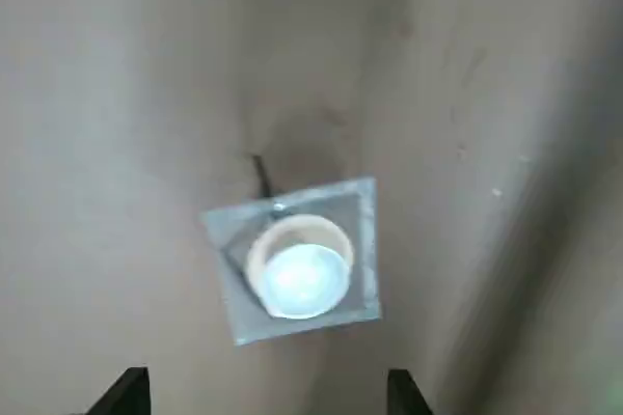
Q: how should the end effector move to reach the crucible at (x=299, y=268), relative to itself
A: 0.4 inches right, 0.5 inches up and 6.1 inches forward in the hand's frame.
